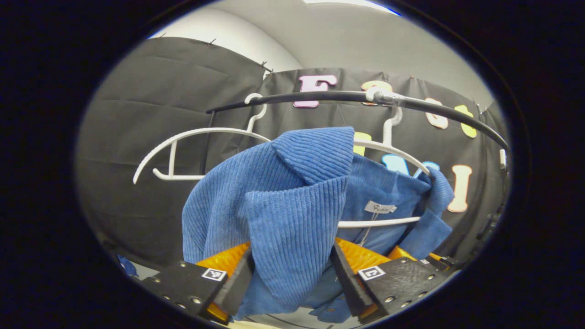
Q1. Let me check the distance from the dark curved rail @ [320, 97] to the blue corduroy shirt @ [292, 196].
A1. Approximately 18.5 cm.

Q2. Of the spot at pixel [375, 213] and the blue corduroy shirt @ [292, 196], which one is farther from the camera?
A2. The spot at pixel [375, 213].

Q3. What's the z-distance of the spot at pixel [410, 113] from the camera?
A3. Approximately 58.0 cm.

Q4. Please report the distance between the lens and the dark curved rail @ [320, 97].
A4. Approximately 20.0 cm.

